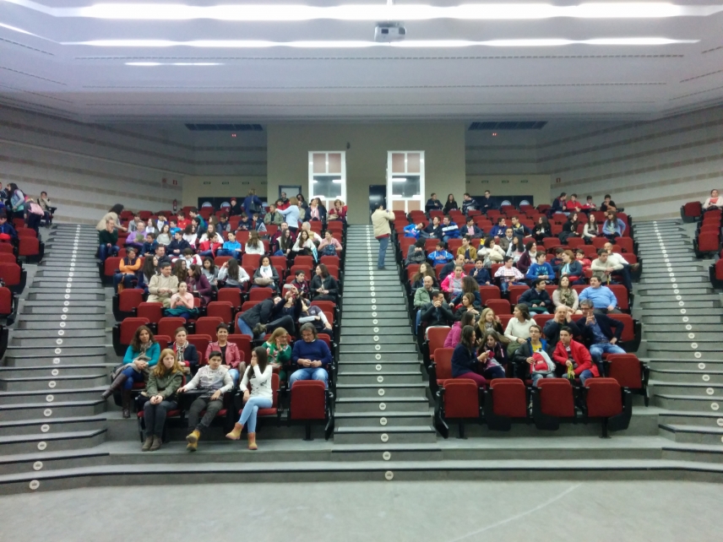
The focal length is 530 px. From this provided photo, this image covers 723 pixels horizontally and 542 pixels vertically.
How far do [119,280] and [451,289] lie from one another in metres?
5.05

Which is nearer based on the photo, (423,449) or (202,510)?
(202,510)

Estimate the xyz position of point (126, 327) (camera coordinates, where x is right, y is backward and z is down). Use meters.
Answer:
(-2.97, -6.68, 0.71)

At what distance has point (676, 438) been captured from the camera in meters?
5.50

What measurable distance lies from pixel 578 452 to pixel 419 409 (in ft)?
5.55

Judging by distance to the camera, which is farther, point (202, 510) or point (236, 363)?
point (236, 363)

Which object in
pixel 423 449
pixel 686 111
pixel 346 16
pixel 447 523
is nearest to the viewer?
pixel 447 523

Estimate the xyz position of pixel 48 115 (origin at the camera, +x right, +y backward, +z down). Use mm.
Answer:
(-7590, -12828, -3780)

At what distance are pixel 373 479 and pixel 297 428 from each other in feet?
3.56

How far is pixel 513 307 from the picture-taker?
7570 millimetres

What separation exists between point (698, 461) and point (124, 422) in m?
5.93

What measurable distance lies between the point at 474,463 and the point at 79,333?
5.56 m

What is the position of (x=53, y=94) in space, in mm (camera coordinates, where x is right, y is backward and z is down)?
(-6440, -11062, -3701)

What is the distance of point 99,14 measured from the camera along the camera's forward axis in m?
7.52

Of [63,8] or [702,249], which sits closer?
[63,8]

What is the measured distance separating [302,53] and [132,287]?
471 centimetres

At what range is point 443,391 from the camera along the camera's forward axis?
18.3 ft

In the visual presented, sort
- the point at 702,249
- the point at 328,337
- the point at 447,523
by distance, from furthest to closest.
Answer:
1. the point at 702,249
2. the point at 328,337
3. the point at 447,523

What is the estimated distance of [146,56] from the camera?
898 cm

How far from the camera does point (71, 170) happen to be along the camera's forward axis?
13516 mm

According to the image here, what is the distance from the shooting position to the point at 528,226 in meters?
11.6

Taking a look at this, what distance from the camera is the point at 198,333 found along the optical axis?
6785 mm

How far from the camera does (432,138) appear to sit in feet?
50.0
